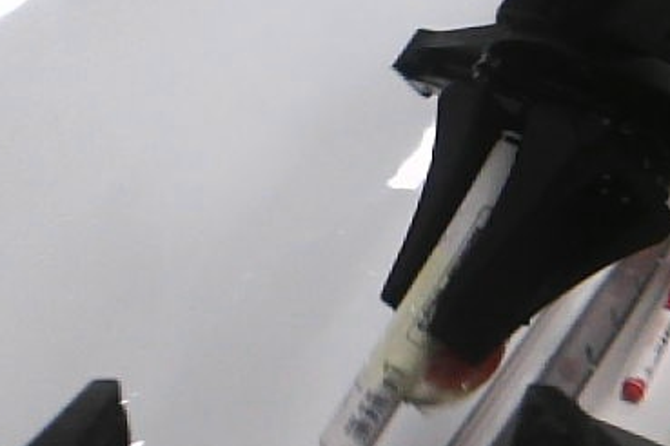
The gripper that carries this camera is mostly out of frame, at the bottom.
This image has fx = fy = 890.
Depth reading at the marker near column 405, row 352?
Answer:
9.5 inches
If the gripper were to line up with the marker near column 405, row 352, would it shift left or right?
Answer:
Right
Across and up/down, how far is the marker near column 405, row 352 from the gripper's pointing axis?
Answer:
Right by 1.0 inches and down by 2.1 inches
